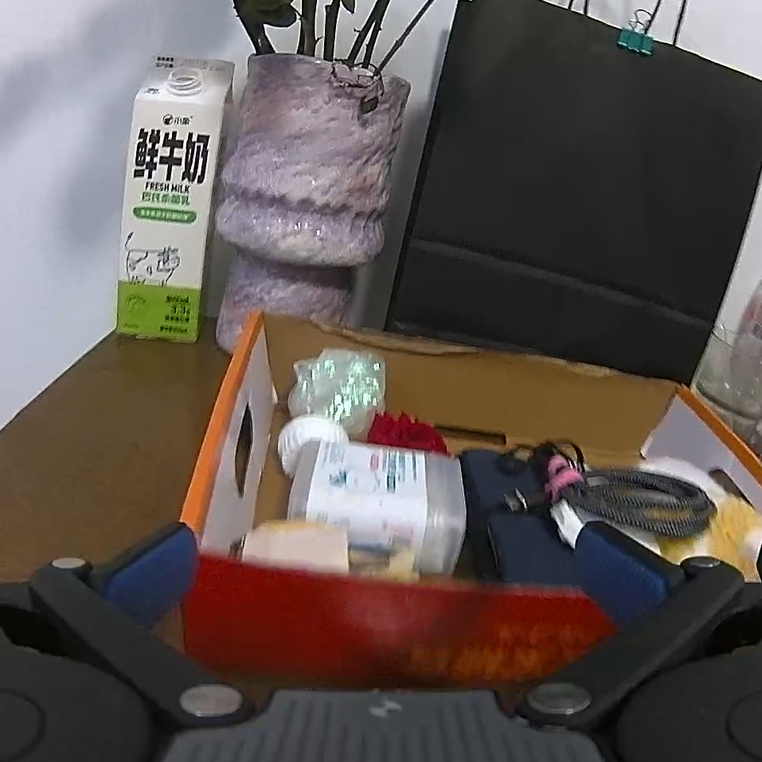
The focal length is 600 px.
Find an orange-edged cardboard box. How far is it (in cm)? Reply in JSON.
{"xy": [226, 427], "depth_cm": 25.7}
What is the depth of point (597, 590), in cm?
12.3
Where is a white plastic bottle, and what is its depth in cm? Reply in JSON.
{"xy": [377, 493], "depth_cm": 27.6}
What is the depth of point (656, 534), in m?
0.27
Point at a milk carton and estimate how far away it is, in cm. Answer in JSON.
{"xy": [170, 205], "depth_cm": 43.0}
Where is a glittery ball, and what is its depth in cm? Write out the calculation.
Position in the image: (341, 384)
Edge pixels: (292, 383), (383, 399)
Size in the image = √((383 - 292)² + (399 - 383)²) = 92 px
Actual size ≈ 5.6 cm
Distance from the camera = focal length · actual size / size in the image = 600 · 5.6 / 92 = 36.5 cm
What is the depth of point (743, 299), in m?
0.54
